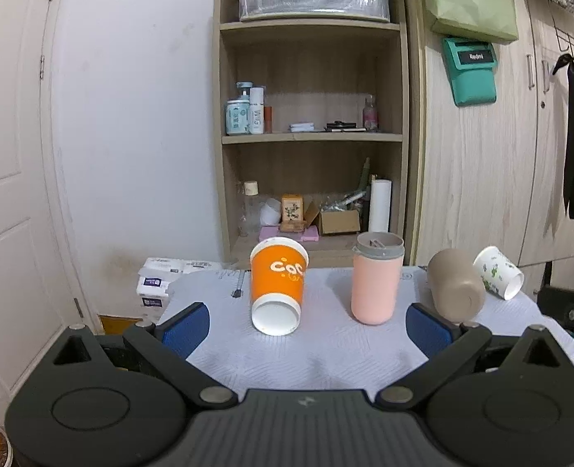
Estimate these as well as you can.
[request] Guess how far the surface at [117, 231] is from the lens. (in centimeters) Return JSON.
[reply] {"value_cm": 116.7}
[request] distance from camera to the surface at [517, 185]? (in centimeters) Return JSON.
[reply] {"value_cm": 66.3}
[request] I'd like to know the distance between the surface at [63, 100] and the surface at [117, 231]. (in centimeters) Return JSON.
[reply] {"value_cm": 63.8}
